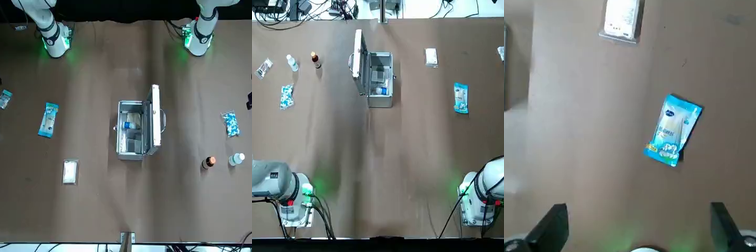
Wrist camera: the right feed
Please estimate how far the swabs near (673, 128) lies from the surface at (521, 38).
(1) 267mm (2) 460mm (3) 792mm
2
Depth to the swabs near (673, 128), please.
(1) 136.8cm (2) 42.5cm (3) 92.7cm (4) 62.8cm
4
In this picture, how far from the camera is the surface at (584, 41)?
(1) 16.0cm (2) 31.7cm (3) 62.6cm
3
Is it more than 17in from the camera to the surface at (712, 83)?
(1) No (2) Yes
2
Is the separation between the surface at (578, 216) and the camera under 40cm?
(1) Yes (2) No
2
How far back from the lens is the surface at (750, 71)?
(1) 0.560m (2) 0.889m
1
